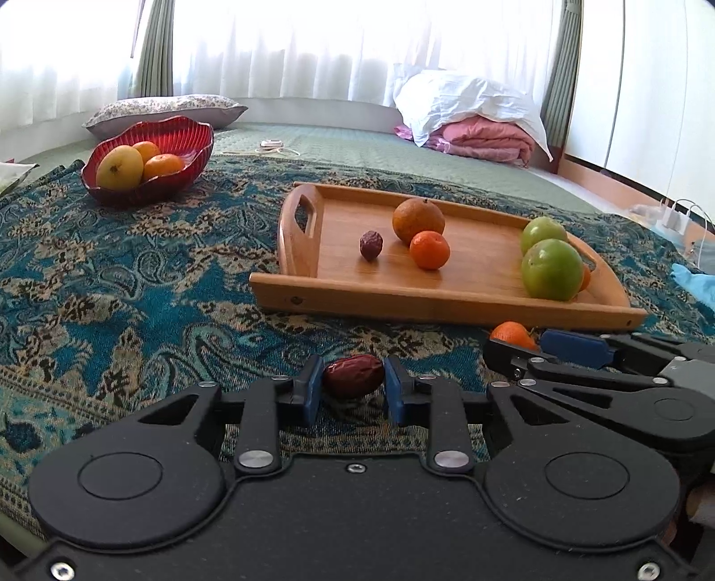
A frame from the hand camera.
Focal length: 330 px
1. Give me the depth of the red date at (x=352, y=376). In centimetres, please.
13.9cm
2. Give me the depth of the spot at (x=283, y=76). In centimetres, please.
144.5cm
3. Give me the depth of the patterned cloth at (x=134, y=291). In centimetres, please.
21.7cm
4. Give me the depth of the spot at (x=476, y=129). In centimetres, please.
127.2cm
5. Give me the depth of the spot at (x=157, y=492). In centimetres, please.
4.4cm
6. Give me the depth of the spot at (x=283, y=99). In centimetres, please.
152.4cm
